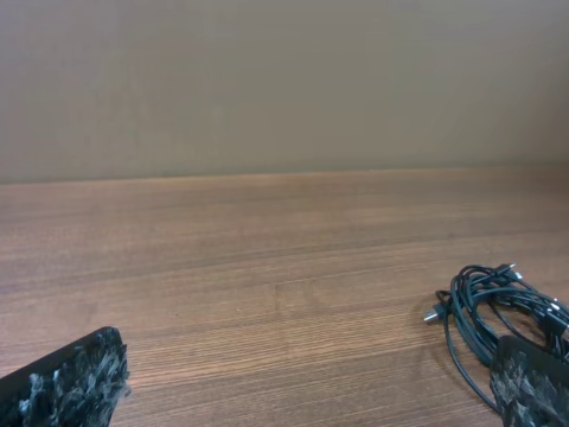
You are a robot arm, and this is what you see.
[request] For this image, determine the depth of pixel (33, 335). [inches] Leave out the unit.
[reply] 12.9
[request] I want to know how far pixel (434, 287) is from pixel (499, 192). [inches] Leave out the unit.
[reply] 12.0
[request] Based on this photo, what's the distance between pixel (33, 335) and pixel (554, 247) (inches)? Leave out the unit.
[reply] 22.2
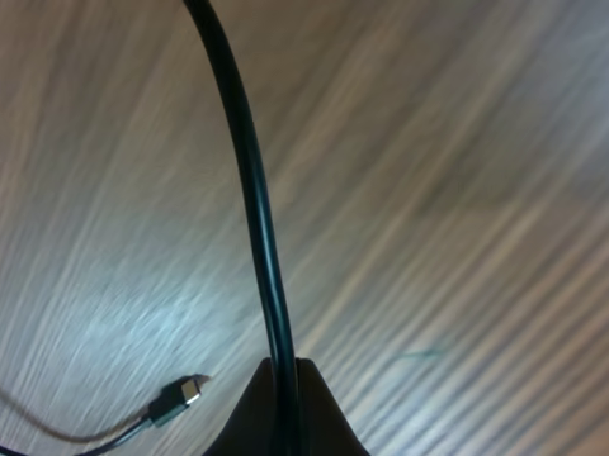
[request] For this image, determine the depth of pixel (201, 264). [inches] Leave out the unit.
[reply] 5.8
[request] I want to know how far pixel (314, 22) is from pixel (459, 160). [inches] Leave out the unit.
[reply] 2.4
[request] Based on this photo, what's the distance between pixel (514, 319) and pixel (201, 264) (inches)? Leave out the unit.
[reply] 4.3
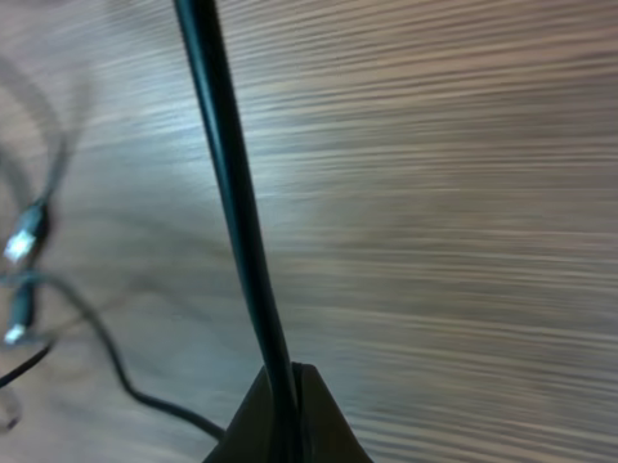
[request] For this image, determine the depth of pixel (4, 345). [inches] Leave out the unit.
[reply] 10.4
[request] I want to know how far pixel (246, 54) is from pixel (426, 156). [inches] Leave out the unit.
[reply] 3.5
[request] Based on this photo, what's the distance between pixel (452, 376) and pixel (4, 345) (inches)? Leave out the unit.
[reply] 10.8
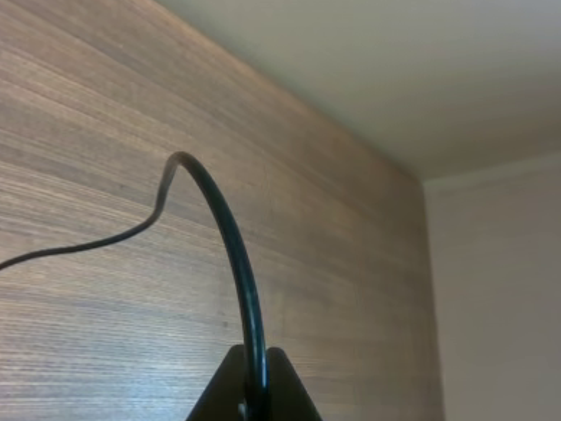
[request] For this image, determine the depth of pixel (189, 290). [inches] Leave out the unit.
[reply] 18.1
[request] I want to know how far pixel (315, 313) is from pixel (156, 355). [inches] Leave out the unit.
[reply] 9.9
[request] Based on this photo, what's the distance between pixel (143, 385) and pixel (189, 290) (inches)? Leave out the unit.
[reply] 3.9
